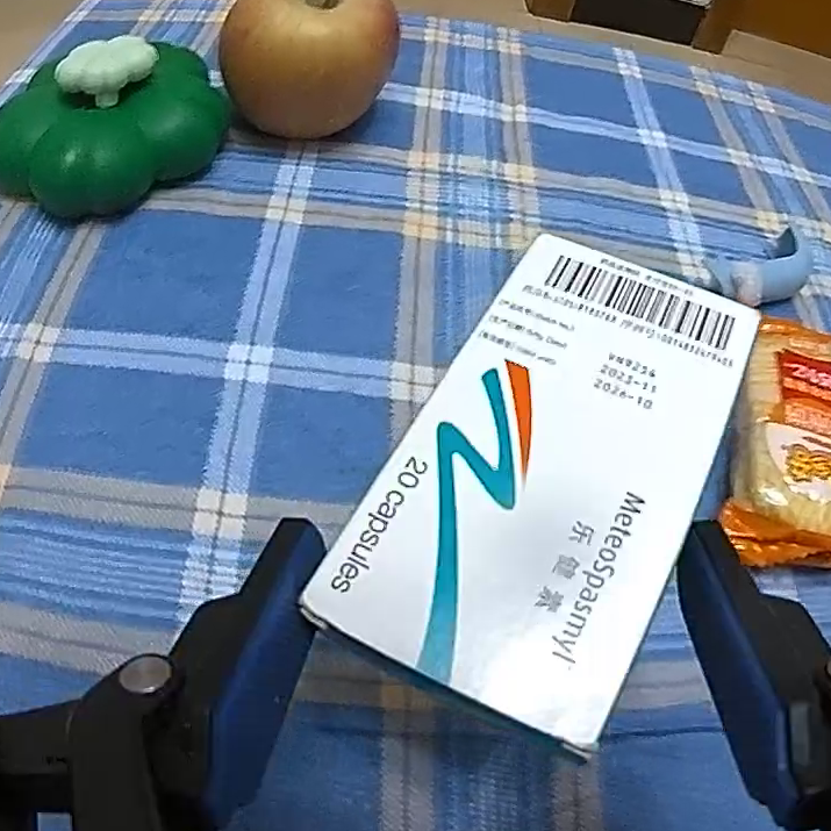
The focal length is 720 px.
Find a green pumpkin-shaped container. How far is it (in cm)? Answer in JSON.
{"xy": [106, 127], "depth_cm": 20.8}
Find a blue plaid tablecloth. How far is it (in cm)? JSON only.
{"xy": [77, 416], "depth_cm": 16.9}
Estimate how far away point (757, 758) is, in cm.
7.1
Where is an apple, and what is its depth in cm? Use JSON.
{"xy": [309, 49], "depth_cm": 22.8}
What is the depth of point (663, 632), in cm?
17.1
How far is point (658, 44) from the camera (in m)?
1.729
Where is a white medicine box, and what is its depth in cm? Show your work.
Location: (528, 486)
Opposite edges: (419, 411), (685, 541)
Size in pixels = √((685 - 419)² + (541 - 411)²) = 296 px
True size ≈ 4.7 cm
Distance from the camera = focal length · true size / size in pixels = 720 · 4.7 / 296 = 11.4 cm
